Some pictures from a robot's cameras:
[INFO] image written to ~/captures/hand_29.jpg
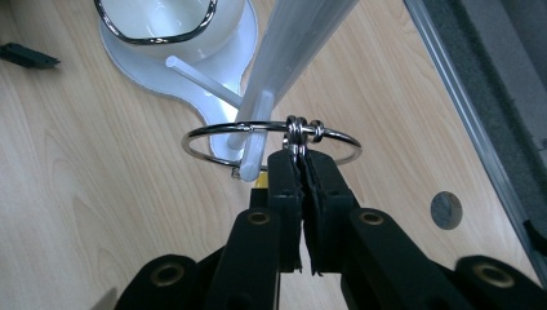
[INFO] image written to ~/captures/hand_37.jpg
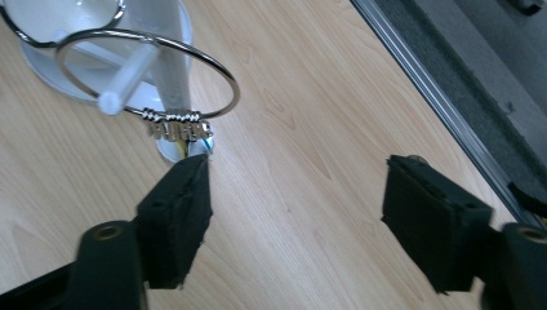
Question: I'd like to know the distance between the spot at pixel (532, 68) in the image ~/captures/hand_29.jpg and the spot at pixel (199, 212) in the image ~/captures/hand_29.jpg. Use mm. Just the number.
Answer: 1628

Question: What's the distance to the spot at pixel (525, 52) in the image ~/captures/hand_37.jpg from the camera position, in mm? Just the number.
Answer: 1357

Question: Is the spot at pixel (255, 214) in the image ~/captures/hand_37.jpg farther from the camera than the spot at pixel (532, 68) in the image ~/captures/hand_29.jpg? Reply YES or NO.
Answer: NO

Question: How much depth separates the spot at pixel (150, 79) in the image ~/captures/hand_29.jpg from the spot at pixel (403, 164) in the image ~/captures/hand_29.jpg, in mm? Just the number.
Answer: 65

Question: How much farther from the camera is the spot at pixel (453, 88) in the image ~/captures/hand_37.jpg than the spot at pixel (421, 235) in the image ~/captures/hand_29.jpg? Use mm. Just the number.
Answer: 852

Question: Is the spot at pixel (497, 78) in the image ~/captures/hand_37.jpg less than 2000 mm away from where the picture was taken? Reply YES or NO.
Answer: YES

